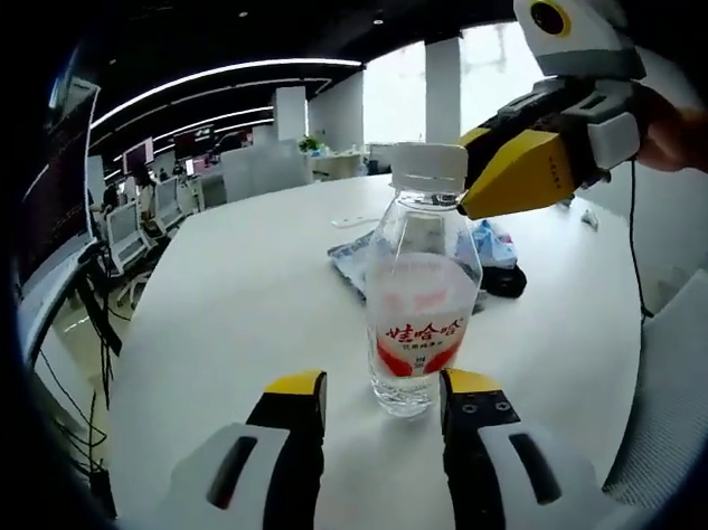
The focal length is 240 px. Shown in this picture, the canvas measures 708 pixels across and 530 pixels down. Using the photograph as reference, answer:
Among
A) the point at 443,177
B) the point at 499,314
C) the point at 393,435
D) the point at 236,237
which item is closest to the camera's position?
the point at 443,177

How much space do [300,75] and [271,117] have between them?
1.425 m

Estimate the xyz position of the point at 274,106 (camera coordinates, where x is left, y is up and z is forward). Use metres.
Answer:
(1.956, 3.721, 4.455)

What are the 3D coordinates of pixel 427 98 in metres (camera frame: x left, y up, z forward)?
(-0.950, 2.302, 2.554)

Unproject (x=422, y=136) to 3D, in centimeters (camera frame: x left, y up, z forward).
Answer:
(-93.7, 184.9, 294.0)

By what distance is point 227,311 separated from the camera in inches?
10.79

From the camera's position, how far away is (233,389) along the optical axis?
17.4cm

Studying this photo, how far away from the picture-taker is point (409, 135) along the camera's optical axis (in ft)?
10.474

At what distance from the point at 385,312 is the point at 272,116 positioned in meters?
6.447

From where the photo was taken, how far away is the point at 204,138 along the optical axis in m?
2.348

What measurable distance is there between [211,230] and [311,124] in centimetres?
651.5

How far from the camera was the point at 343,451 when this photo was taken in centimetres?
12.9

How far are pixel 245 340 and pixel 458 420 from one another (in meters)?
0.230

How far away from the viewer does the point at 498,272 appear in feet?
0.908

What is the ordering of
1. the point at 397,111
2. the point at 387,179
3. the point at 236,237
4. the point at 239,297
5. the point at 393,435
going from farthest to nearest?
the point at 397,111 > the point at 387,179 > the point at 236,237 > the point at 239,297 > the point at 393,435

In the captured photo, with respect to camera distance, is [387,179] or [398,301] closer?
[398,301]

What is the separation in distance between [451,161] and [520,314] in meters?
0.248

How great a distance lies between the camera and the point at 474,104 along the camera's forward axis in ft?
6.796

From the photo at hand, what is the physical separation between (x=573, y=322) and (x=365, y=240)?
335 mm

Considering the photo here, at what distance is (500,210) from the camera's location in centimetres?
7.6

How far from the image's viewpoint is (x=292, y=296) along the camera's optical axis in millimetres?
297

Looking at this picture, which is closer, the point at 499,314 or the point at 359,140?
the point at 499,314

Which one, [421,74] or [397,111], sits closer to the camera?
[421,74]
